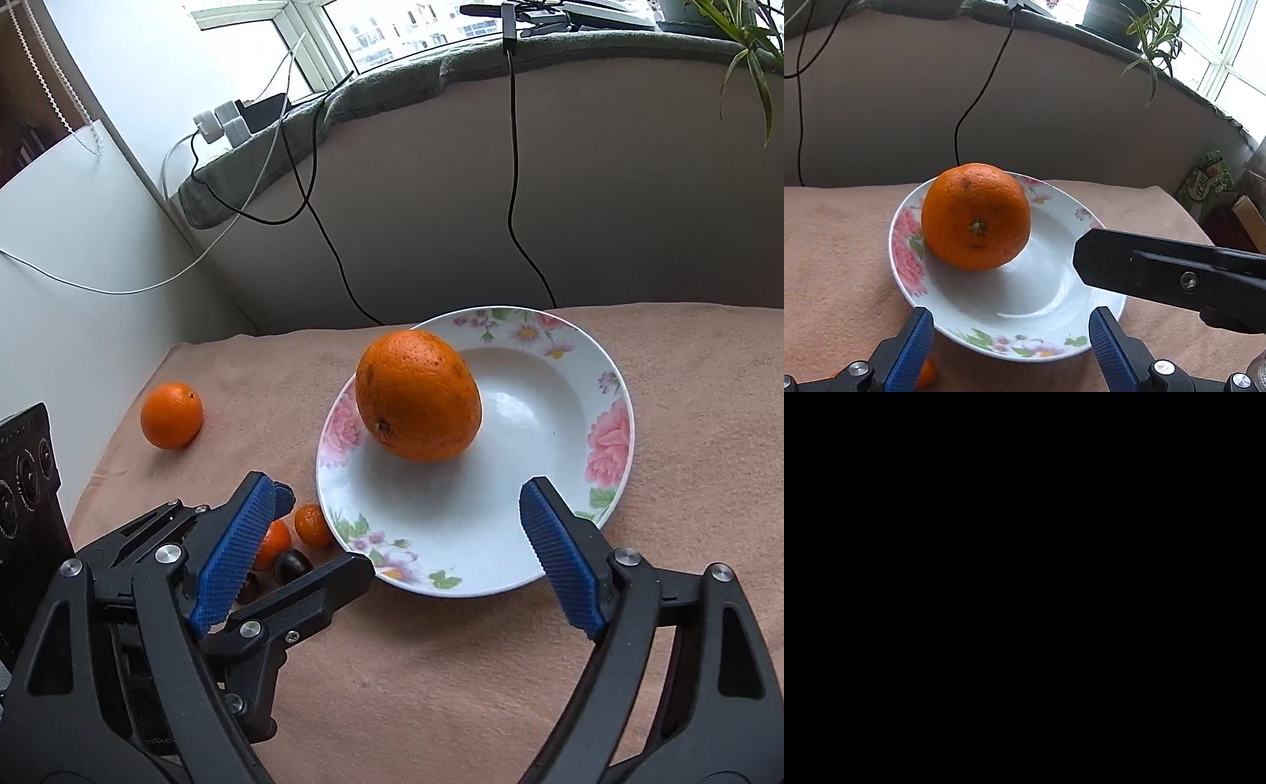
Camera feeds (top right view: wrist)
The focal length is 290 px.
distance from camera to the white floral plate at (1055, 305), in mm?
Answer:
195 mm.
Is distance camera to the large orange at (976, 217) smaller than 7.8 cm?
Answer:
No.
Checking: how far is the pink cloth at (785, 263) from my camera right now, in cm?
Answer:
14.8 cm.
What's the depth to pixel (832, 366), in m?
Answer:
0.112 m.
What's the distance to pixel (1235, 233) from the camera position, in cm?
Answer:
63.7 cm.
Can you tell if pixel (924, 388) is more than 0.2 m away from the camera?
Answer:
No.
